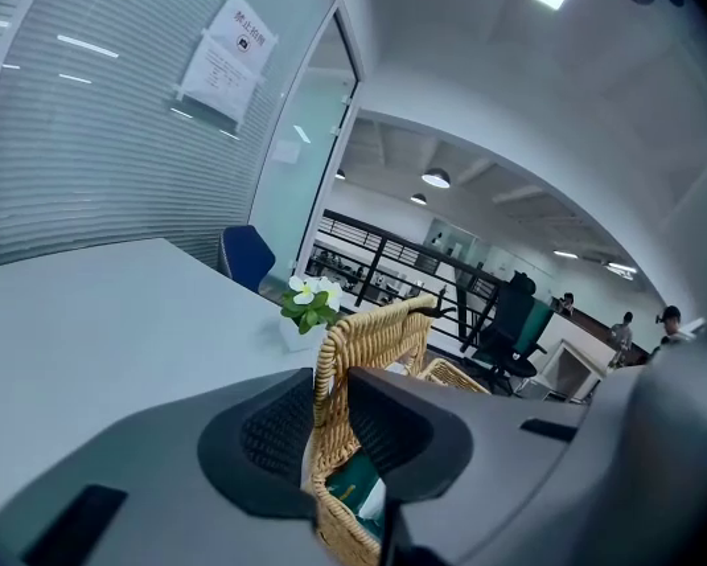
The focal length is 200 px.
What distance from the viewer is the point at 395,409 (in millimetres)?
71

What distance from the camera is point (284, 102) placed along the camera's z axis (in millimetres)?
768

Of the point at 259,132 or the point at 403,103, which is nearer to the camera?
the point at 259,132

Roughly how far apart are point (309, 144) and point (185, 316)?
1529mm

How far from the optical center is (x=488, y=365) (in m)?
1.836

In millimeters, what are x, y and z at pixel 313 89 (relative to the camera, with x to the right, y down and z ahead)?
(-240, -1343, 1013)

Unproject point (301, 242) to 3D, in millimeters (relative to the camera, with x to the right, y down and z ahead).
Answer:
(-524, -413, 1959)

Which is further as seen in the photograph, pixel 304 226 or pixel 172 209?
pixel 304 226

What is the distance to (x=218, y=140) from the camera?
571 millimetres

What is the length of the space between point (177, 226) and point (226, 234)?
198 mm

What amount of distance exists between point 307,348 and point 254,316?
0.137 meters

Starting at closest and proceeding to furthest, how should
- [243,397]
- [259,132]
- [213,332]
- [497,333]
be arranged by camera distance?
[243,397] → [213,332] → [259,132] → [497,333]

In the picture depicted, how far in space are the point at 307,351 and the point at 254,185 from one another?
938 millimetres

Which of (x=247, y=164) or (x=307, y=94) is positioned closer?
(x=247, y=164)

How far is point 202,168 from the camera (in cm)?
57.0

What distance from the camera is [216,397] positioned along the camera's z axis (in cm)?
6.0

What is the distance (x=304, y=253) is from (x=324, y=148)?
1.046m

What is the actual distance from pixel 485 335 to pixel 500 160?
1771mm

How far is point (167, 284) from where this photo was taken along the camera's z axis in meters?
0.341

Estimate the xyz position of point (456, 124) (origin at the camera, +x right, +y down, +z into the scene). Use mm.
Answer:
(1069, -1545, 1559)

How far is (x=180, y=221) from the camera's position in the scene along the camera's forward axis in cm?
57.6

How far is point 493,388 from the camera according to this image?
1650mm

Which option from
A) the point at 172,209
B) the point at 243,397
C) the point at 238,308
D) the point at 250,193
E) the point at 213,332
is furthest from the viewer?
the point at 250,193
